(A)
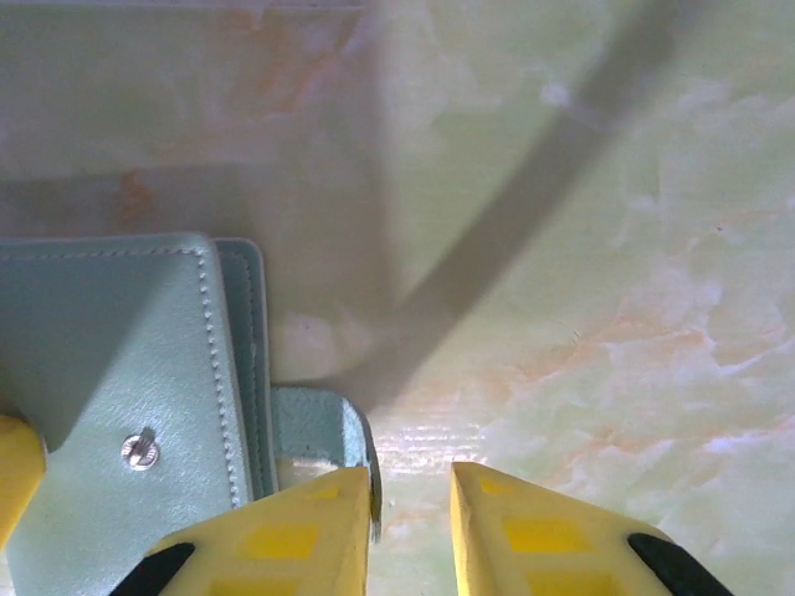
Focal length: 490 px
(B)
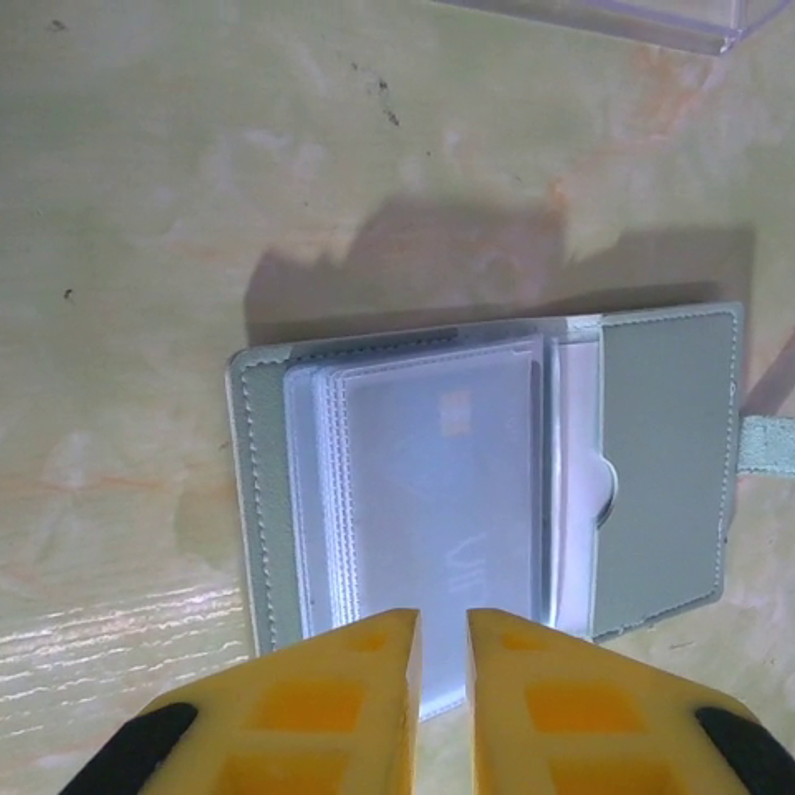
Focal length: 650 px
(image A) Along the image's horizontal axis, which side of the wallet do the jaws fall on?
right

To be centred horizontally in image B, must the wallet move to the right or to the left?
left

